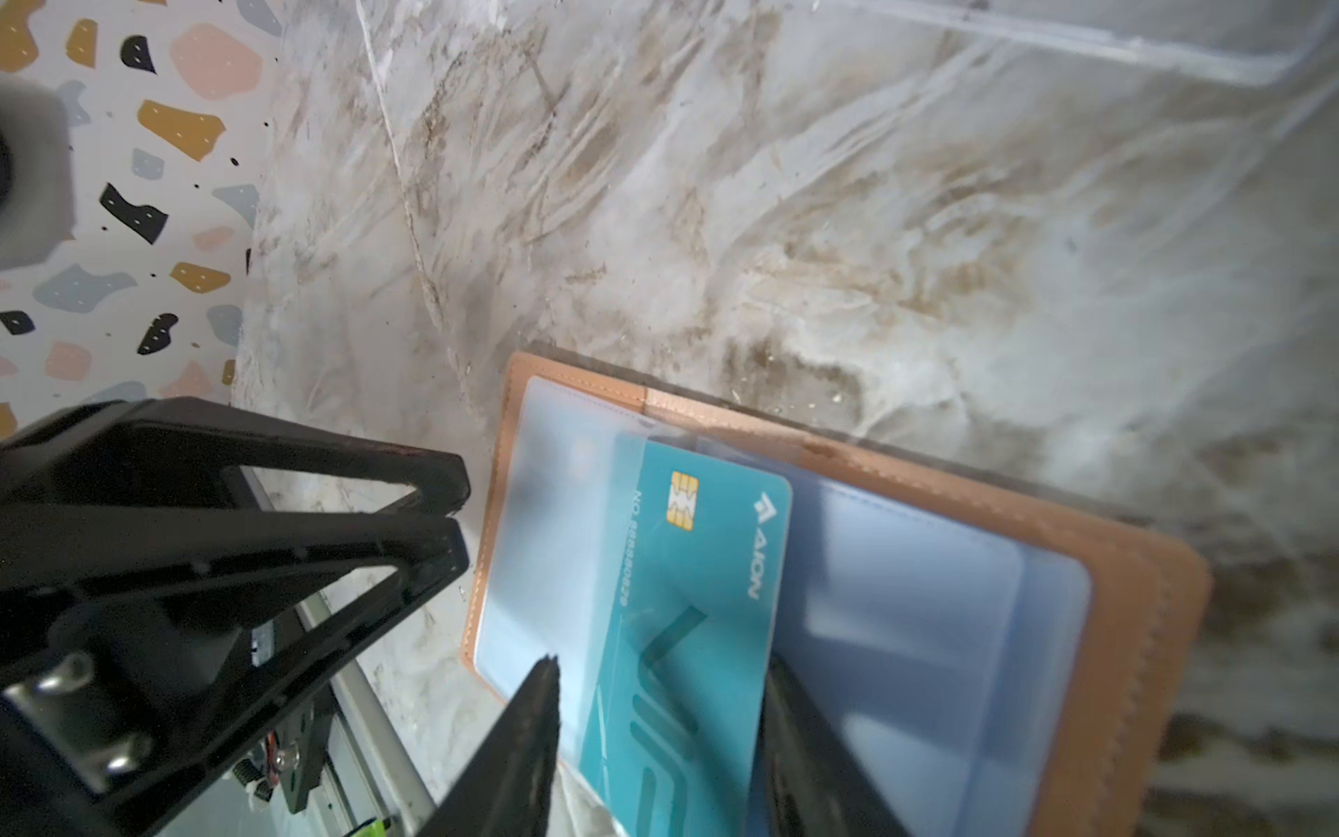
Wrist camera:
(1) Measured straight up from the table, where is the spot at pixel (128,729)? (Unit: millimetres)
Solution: roughly 87 millimetres
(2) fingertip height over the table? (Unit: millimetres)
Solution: roughly 22 millimetres
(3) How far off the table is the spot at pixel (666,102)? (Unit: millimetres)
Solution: roughly 0 millimetres
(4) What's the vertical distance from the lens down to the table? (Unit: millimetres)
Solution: roughly 99 millimetres
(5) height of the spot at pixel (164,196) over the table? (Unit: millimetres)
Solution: roughly 50 millimetres
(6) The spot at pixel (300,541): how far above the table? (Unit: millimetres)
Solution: roughly 66 millimetres
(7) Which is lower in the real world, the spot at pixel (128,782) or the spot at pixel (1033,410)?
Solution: the spot at pixel (1033,410)
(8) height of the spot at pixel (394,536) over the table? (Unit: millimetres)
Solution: roughly 50 millimetres
